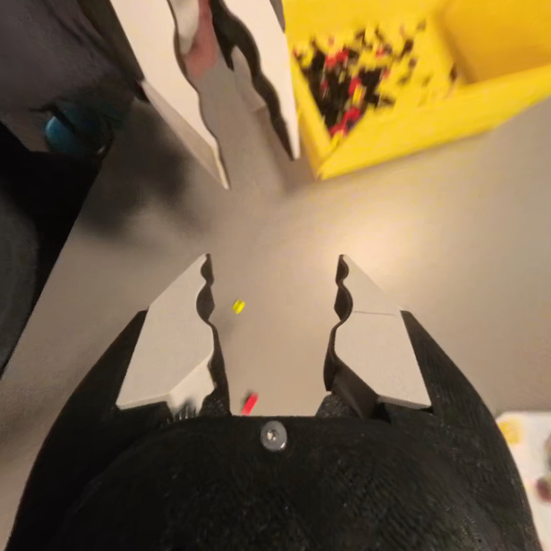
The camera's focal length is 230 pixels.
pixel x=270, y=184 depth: 0.270 m.
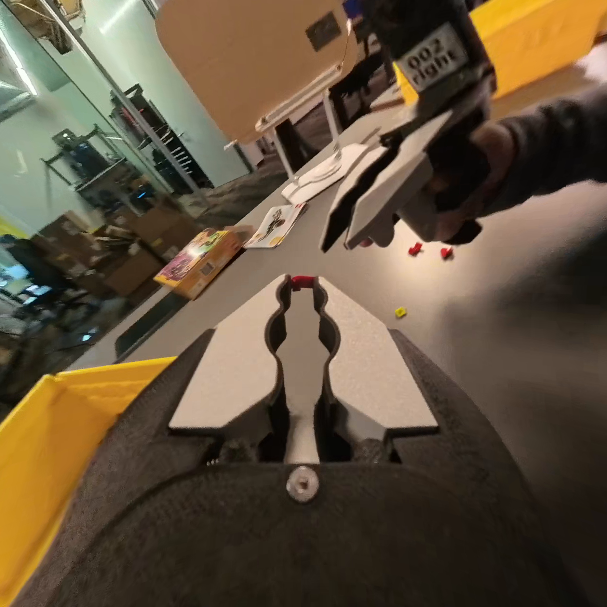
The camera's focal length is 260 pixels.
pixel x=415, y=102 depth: 0.210 m.
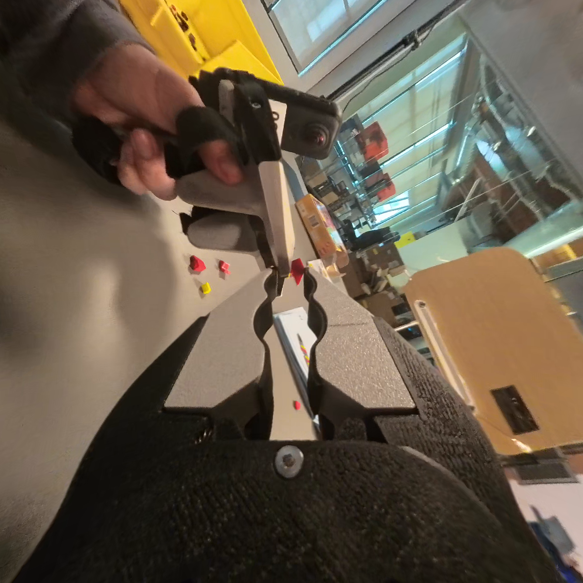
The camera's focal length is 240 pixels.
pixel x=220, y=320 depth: 0.094 m.
